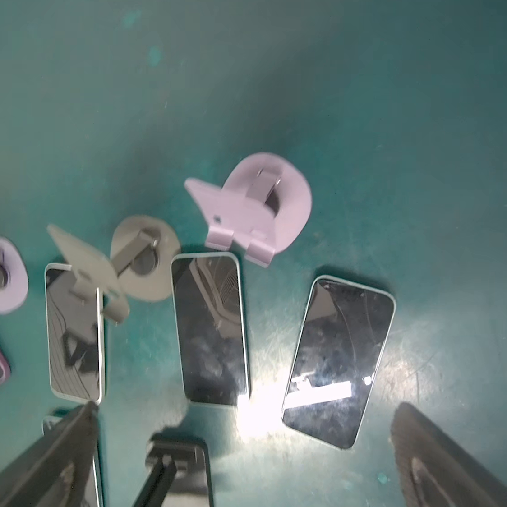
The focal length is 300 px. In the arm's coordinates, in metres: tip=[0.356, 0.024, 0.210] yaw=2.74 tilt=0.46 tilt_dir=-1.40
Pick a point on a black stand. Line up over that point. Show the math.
Black stand: at (179, 464)
Going straight down, the gripper lands at: (296, 291)
Error right in the image ~ -0.113 m
Error up in the image ~ -0.173 m
Image right, in the arm's axes = (cos(yaw), sin(yaw)) = (cos(2.74), sin(2.74)) = (-0.920, 0.391)
Image up, in the arm's axes = (-sin(yaw), cos(yaw)) = (-0.391, -0.920)
Move = error right * image right + error up * image up = -0.113 * (-0.920, 0.391) + (-0.173) * (-0.391, -0.920) = (0.172, 0.115) m
Goal = tip + move = (0.356, 0.024) + (0.172, 0.115) = (0.528, 0.139) m
Distance to move = sqrt(0.172**2 + 0.115**2) = 0.207 m
Lined up before moving (within 0.02 m)? 0.207 >= 0.02, so no
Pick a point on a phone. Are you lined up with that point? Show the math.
Phone: at (339, 357)
Going straight down, the gripper lands at: (296, 291)
Error right in the image ~ 0.041 m
Error up in the image ~ -0.054 m
Image right, in the arm's axes = (cos(yaw), sin(yaw)) = (cos(2.74), sin(2.74)) = (-0.920, 0.391)
Image up, in the arm's axes = (-sin(yaw), cos(yaw)) = (-0.391, -0.920)
Move = error right * image right + error up * image up = 0.041 * (-0.920, 0.391) + (-0.054) * (-0.391, -0.920) = (-0.017, 0.066) m
Goal = tip + move = (0.356, 0.024) + (-0.017, 0.066) = (0.339, 0.090) m
Distance to move = sqrt((-0.017)**2 + 0.066**2) = 0.068 m
Lined up (within 0.02 m)? 0.068 >= 0.02, so no
